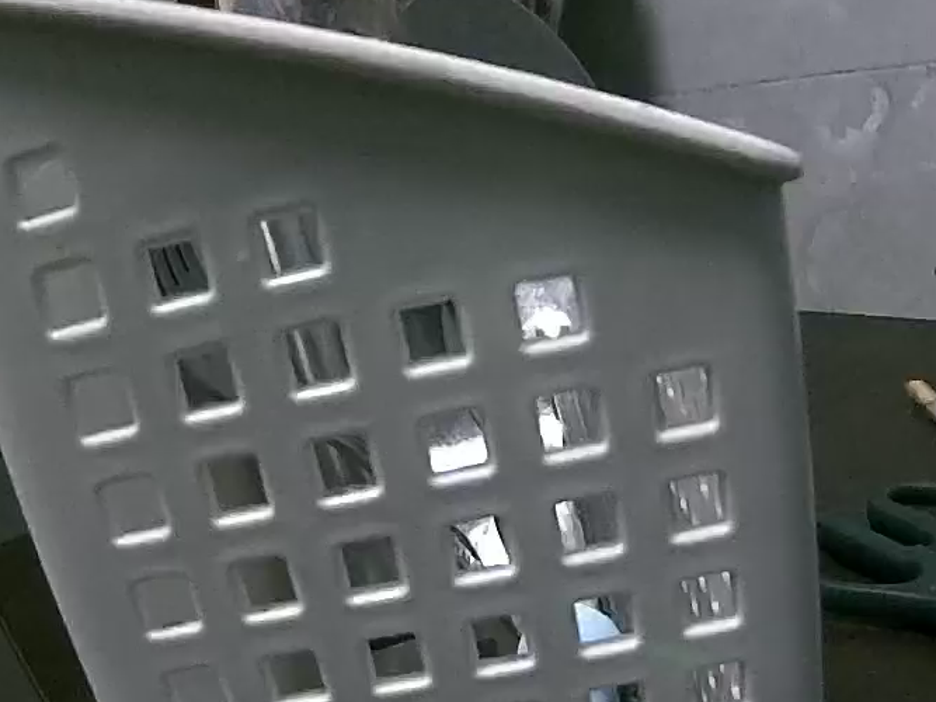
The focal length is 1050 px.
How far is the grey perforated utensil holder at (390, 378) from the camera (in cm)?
9.0
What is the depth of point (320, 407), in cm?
8.3
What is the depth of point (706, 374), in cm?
8.5
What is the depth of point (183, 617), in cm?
8.7
